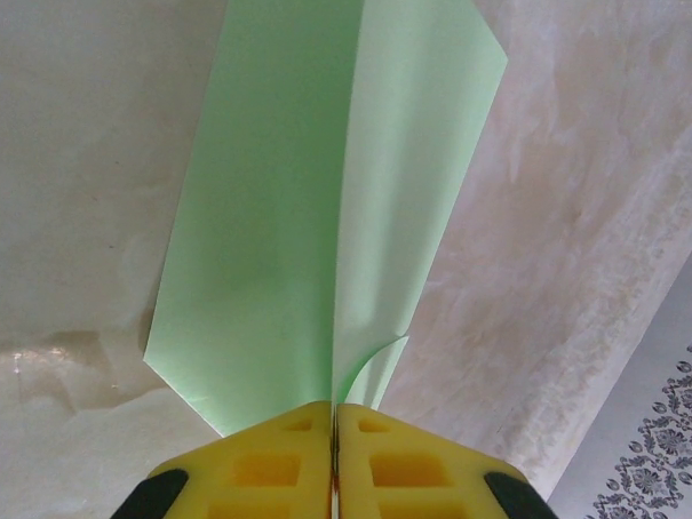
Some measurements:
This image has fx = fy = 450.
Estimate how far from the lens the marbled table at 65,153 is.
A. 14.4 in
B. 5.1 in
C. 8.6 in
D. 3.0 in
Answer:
D
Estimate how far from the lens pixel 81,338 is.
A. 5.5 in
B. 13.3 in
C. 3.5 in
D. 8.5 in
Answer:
C
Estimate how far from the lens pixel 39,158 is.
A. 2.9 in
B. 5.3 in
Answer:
A
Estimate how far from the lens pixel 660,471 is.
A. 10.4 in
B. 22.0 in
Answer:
B
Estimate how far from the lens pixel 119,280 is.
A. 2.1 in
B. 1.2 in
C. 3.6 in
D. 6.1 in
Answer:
C
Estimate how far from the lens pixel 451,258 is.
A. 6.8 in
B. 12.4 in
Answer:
A
